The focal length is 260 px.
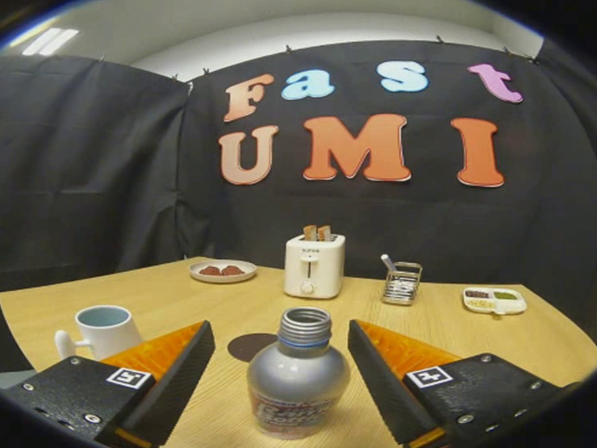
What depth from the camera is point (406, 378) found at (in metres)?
0.074

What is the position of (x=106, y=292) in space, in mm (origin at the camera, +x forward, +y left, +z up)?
(543, 504, -206)

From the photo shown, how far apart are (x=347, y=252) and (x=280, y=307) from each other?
42.6cm

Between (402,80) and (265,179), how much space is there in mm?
715

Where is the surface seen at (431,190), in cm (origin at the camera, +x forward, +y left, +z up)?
(79.1, -44.0, 13.1)

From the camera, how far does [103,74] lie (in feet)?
2.349

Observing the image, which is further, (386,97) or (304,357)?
(386,97)

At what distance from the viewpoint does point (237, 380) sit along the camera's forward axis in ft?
0.940

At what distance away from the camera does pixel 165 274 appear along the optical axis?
0.740 metres

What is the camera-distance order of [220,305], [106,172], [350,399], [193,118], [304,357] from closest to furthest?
[304,357] < [350,399] < [220,305] < [106,172] < [193,118]

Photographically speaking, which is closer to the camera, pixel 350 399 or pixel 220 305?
pixel 350 399

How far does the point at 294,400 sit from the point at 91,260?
999mm

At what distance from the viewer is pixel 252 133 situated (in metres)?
1.060

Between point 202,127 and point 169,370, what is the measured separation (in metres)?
1.276

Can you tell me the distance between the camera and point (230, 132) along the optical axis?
1111 mm

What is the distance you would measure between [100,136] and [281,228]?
87.1 cm

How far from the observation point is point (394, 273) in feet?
1.846

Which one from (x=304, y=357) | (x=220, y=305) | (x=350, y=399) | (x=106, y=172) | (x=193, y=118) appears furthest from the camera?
(x=193, y=118)

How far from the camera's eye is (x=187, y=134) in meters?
1.127

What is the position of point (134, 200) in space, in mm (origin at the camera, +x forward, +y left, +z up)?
(951, 683, 120)

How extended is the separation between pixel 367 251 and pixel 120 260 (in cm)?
95.7

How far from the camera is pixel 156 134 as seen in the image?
40.21 inches

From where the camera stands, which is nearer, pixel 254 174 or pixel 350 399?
pixel 350 399
